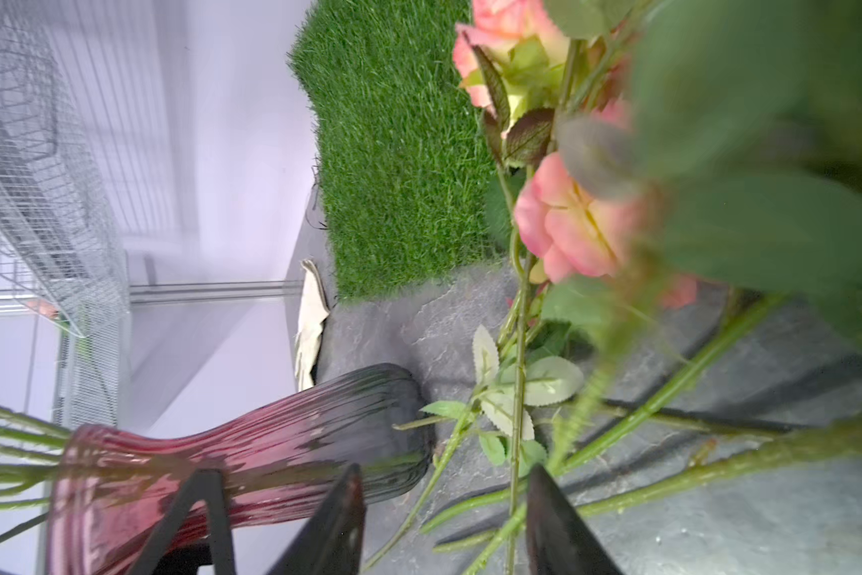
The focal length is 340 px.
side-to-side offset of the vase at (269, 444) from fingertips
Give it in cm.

Left by 12.4 centimeters.

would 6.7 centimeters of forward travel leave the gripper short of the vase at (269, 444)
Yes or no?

Yes.

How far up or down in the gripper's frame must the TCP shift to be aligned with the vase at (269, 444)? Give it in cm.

Down by 11.0 centimeters.

